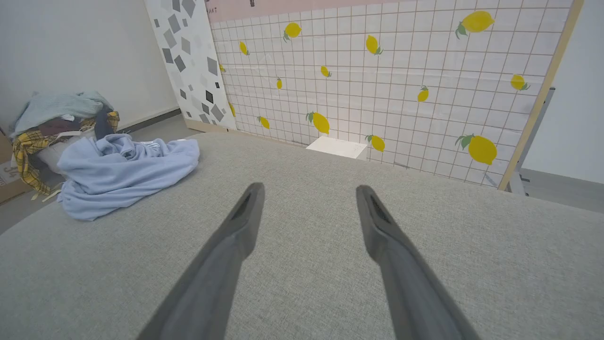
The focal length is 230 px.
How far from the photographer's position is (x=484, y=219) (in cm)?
28.2

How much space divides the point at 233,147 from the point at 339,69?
54.9 cm

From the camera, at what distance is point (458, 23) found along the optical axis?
621 millimetres

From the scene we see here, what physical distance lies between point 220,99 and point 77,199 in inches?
41.95

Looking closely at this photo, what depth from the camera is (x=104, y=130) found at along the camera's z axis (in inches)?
47.43

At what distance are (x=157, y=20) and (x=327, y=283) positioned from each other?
1.63 metres

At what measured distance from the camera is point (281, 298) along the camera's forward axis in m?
0.22

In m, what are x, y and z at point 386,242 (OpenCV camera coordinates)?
(0.029, 0.026, 0.081)

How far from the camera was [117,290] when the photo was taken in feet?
0.80

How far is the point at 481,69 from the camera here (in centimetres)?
63.9

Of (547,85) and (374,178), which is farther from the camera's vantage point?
(547,85)

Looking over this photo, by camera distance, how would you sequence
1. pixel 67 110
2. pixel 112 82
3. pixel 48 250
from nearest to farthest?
pixel 48 250
pixel 67 110
pixel 112 82

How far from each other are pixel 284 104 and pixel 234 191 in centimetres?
78.8

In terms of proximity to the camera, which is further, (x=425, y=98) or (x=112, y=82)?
(x=112, y=82)

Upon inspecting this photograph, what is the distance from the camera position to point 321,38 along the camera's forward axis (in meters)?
0.84

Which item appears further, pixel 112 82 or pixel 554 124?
pixel 112 82

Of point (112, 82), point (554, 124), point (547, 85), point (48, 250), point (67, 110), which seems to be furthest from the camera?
point (112, 82)

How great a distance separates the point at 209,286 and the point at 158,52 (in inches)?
86.60

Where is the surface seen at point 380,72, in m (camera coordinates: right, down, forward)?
(0.264, -0.326, 0.789)

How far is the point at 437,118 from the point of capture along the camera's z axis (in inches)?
30.01

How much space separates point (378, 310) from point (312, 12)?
912 millimetres

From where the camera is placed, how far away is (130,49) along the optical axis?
159.4cm

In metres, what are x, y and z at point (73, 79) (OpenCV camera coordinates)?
(-1.431, -0.553, 1.392)
